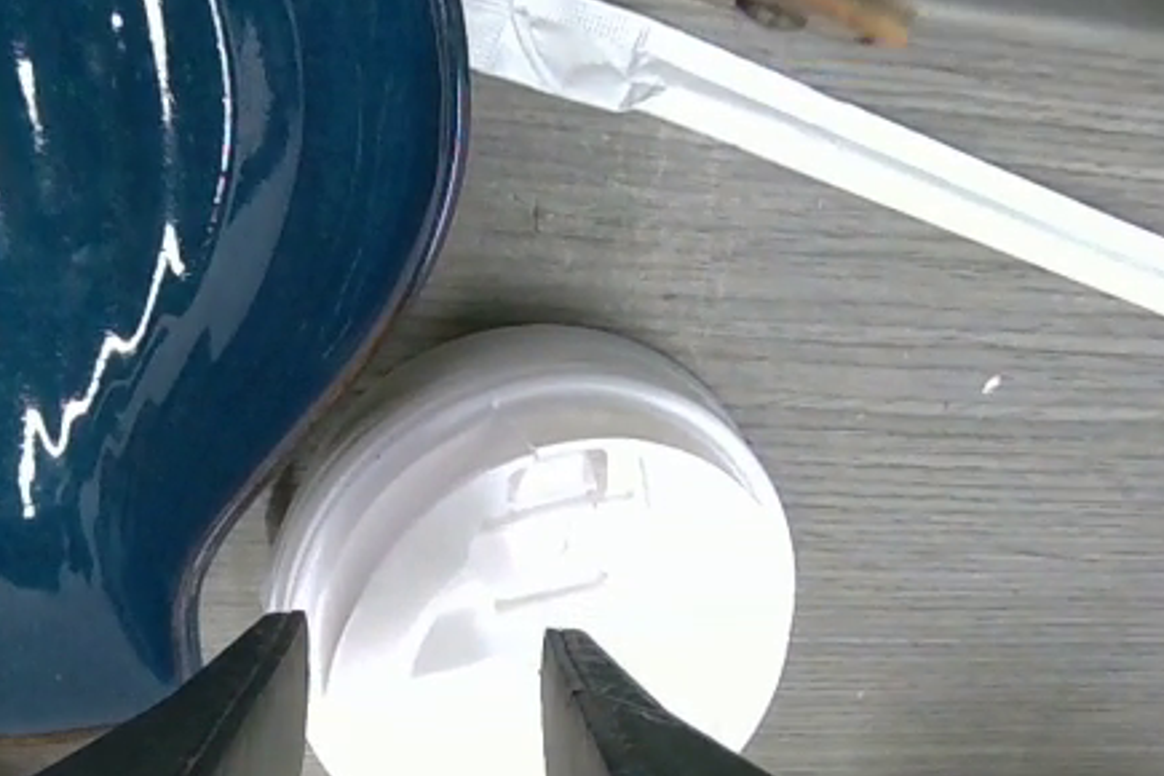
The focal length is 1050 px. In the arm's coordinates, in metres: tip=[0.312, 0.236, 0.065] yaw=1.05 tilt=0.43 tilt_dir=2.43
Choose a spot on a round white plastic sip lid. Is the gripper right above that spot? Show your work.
Round white plastic sip lid: at (539, 477)
Spot straight below the gripper: (412, 588)
Gap right in the picture ≈ 0.019 m
Gap up in the picture ≈ 0.019 m
Picture right, in the arm's axes = (cos(yaw), sin(yaw)) = (cos(1.05), sin(1.05)) = (0.498, 0.867)
Picture up, in the arm's axes = (-sin(yaw), cos(yaw)) = (-0.867, 0.498)
Move = gap right · picture right + gap up · picture up = 0.019 · (0.498, 0.867) + 0.019 · (-0.867, 0.498) = (-0.007, 0.026) m
Target = tip + move = (0.312, 0.236) + (-0.007, 0.026) = (0.305, 0.262) m
Distance to move = √((-0.007)² + 0.026²) = 0.027 m
Lined up (within 0.02 m)? 0.027 ≥ 0.02, so no
